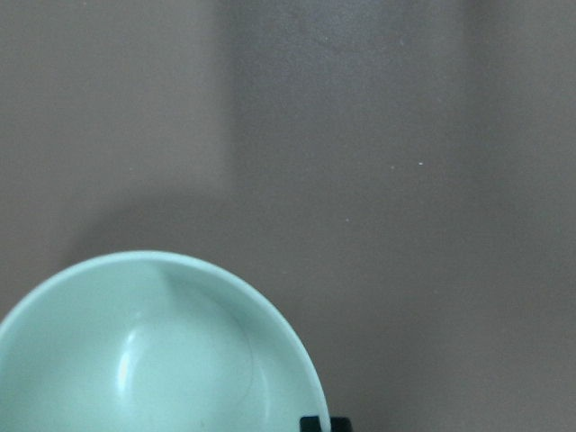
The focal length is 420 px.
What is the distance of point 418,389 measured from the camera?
0.193m

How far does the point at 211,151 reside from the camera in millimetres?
202

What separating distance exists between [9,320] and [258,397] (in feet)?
0.359

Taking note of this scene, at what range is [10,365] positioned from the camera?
163 mm

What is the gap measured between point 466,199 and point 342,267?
6.6 centimetres

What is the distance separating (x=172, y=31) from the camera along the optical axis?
0.205 meters

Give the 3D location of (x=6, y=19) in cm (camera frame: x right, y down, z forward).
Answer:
(-14.5, -10.0, 21.2)

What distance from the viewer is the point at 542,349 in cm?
19.0

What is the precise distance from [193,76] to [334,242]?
0.106 metres

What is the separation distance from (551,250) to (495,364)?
5.8 centimetres

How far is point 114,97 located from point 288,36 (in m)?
0.091

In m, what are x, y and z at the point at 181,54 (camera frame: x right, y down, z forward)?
(-0.053, -0.079, 0.204)

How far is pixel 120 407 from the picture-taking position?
0.625 ft

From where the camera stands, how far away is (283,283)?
7.82 inches

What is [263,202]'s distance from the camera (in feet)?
0.656

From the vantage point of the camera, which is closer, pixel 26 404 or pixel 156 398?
pixel 26 404

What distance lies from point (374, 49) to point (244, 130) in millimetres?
73

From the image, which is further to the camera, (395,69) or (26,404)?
(395,69)

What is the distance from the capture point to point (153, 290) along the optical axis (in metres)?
0.187

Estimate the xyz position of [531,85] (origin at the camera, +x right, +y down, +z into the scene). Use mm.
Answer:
(112, -59, 192)
